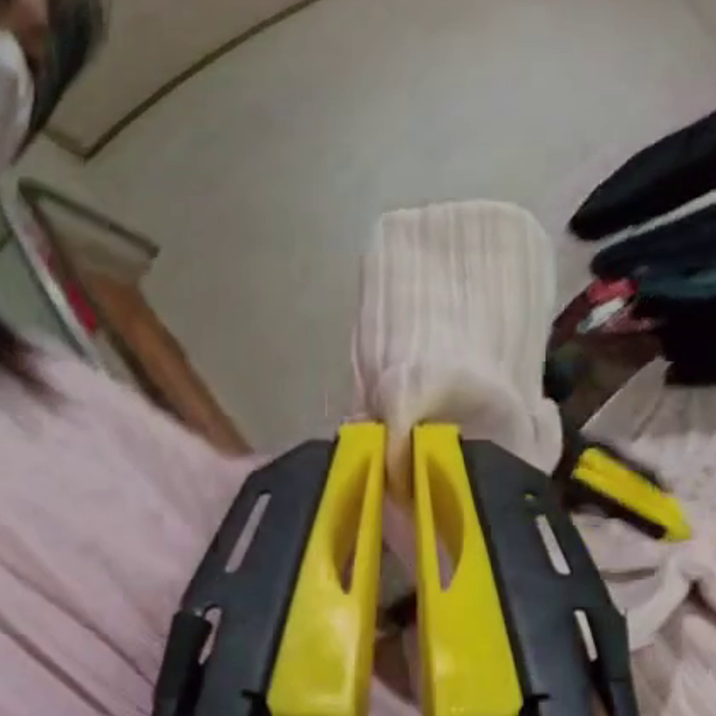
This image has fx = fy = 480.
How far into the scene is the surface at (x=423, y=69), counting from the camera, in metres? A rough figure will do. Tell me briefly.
From the lens, the surface at (x=423, y=69) is about 2.37 metres away.
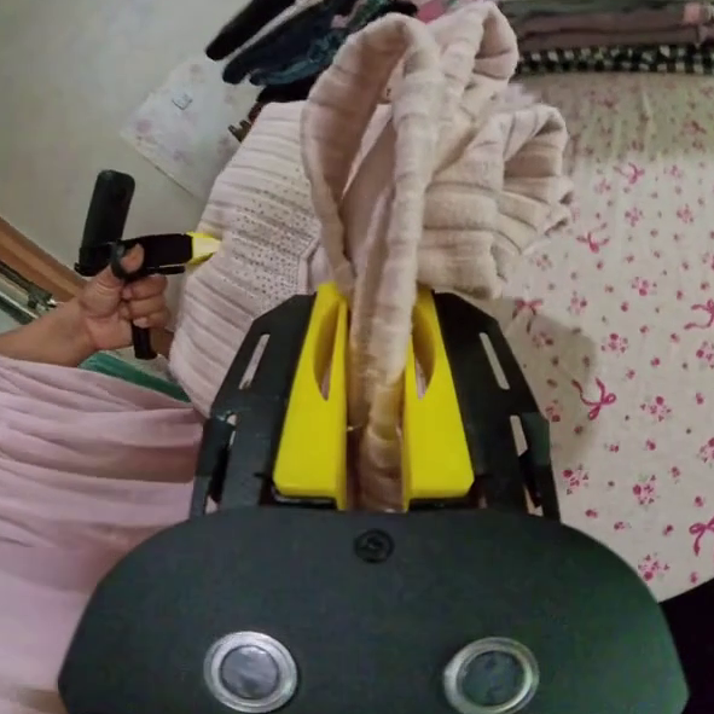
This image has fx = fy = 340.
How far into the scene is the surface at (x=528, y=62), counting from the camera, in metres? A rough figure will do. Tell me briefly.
From the lens, the surface at (x=528, y=62) is about 0.36 metres away.
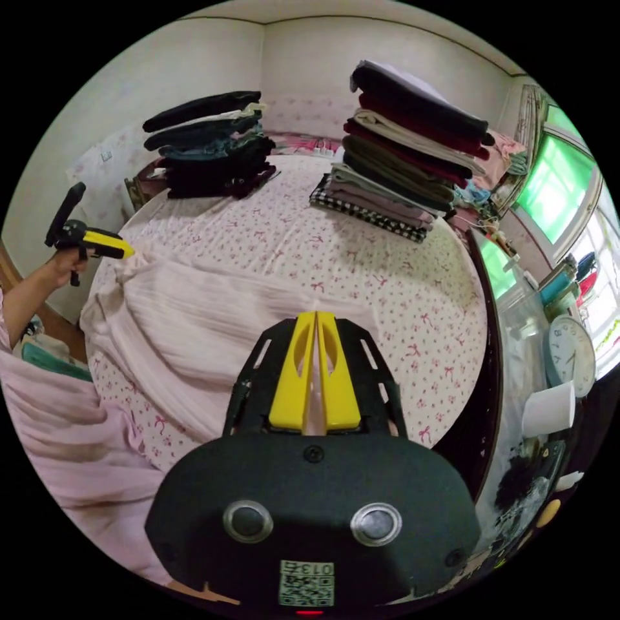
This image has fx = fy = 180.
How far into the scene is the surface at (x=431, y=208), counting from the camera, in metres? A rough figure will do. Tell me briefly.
From the lens, the surface at (x=431, y=208) is about 0.43 metres away.
